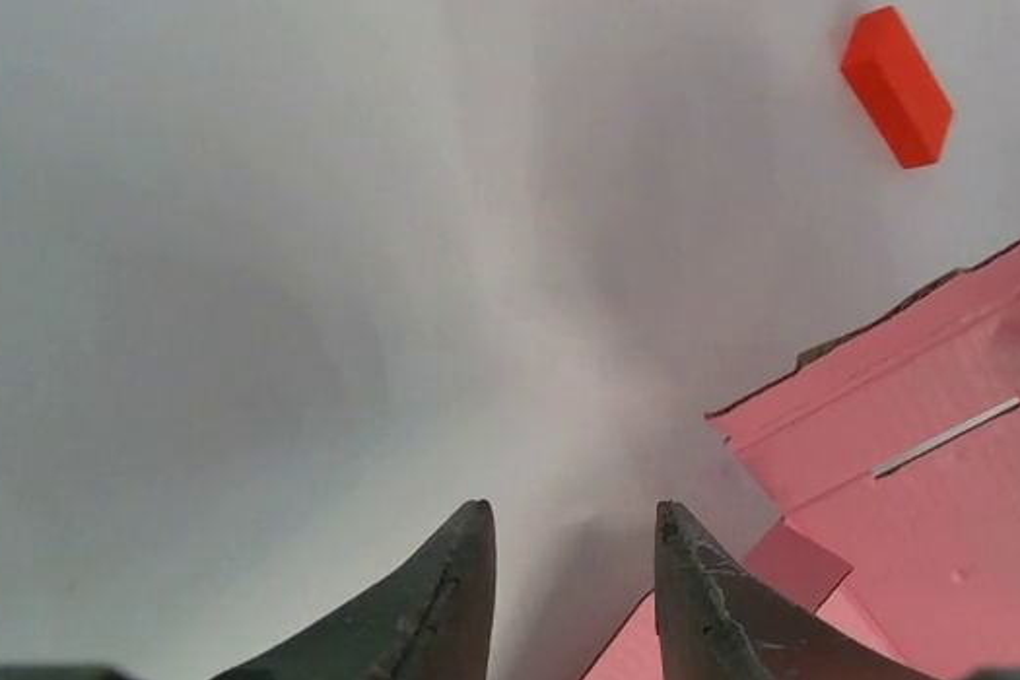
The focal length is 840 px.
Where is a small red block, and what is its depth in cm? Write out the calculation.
Position in the image: (883, 67)
Opposite edges: (856, 19), (938, 158)
Apparent size = √((938 - 856)² + (158 - 19)²) = 161 px
Physical size ≈ 5.5 cm
Depth = focal length × physical size / apparent size = 840 × 5.5 / 161 = 28.7 cm
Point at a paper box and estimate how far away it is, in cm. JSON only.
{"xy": [997, 465], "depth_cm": 18.9}
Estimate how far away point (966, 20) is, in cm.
33.0
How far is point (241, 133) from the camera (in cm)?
14.5
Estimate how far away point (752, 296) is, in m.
0.24
